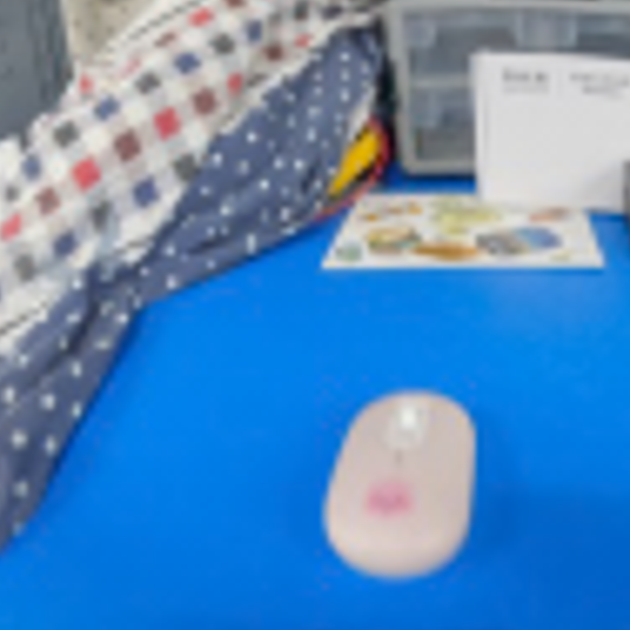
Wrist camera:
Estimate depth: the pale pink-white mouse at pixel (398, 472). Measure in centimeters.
approx. 22.6cm
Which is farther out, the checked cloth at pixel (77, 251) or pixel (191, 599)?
the checked cloth at pixel (77, 251)
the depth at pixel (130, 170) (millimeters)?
approx. 425mm
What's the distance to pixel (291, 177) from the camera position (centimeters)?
approx. 47.6cm
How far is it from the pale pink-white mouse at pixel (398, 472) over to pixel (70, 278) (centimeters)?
approx. 30.7cm
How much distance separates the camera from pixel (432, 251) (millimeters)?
approx. 450mm
